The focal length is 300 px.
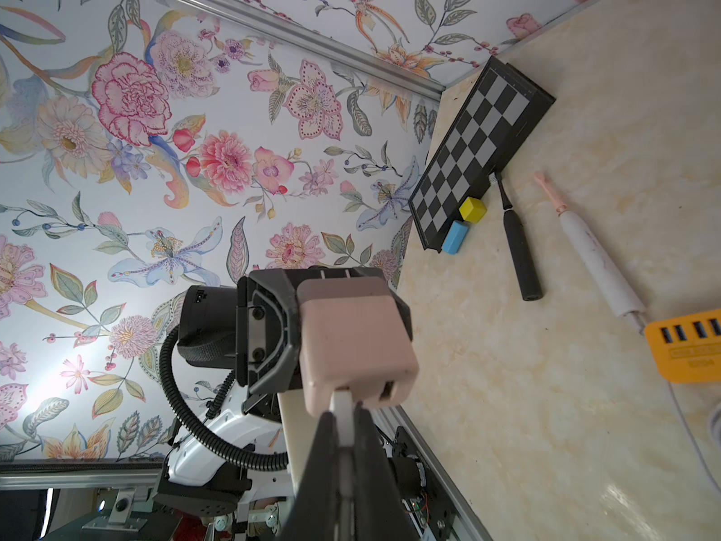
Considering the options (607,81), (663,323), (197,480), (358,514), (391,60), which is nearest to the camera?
(358,514)

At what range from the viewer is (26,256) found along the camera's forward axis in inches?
23.22

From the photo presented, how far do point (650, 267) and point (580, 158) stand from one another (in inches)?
6.08

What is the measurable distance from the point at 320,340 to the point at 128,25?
2.717 feet

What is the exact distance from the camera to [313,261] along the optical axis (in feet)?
2.60

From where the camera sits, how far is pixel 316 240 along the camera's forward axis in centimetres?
78.6

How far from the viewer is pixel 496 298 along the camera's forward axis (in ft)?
1.63

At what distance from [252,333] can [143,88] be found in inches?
28.33

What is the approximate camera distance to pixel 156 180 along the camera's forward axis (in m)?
0.64

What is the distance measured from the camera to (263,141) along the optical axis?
2.302ft

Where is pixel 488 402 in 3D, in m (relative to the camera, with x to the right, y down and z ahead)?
(0.195, 0.189, 0.484)

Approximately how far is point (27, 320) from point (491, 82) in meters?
1.02

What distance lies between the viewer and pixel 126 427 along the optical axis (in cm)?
71.2

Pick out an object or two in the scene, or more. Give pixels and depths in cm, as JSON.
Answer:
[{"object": "black toothbrush", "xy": [518, 248], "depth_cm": 44.7}, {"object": "yellow block", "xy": [473, 208], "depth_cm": 53.7}, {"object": "white toothbrush", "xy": [595, 262], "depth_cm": 34.8}, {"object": "blue block", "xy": [455, 236], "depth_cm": 57.6}]

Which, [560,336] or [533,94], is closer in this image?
[560,336]

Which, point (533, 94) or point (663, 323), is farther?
point (533, 94)

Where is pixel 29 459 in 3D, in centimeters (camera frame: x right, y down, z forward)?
(-74.9, 39.9, 65.7)

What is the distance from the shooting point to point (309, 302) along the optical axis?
0.371 feet
